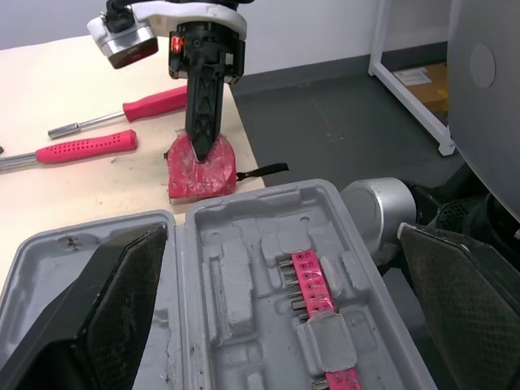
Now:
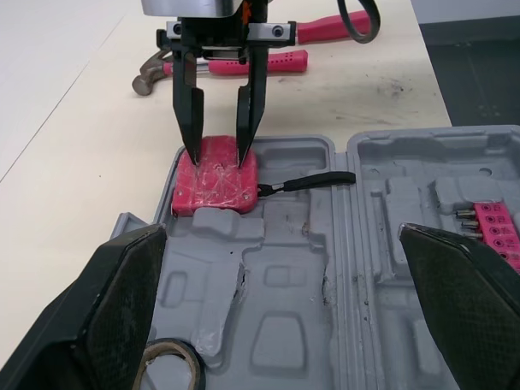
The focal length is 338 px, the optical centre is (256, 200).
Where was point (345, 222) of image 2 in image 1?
[184, 294]
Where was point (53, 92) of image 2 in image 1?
out of view
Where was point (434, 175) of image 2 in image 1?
[264, 231]
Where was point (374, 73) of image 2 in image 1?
hidden
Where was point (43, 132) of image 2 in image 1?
out of view
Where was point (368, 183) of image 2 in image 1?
[207, 249]
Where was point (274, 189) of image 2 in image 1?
hidden
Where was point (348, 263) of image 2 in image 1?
[187, 335]
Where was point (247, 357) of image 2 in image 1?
out of view
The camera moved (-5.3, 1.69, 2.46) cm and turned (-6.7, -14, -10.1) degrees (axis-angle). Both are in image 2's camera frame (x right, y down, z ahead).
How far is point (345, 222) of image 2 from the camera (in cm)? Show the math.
In image 1: (184, 294)
Lens distortion: small
With the camera's turn undone = (184, 294) rotated by (6.7, 14, 10.1) degrees = (257, 245)
Disparity in x = 257 - 345 = -88 px
Pixels from centre = 257 - 256 = 1 px
Depth = (focal length * move right - pixels from centre * move ahead) / disparity = (338 * (-5.3) - 1 * 2.46) / (-88) = (-1791.4 - 2.46) / (-88) = -1793.86 / (-88) = 20.4 cm
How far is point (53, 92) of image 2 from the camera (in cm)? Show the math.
In image 1: out of view, so can't triangulate
Depth ~ 41.6 cm
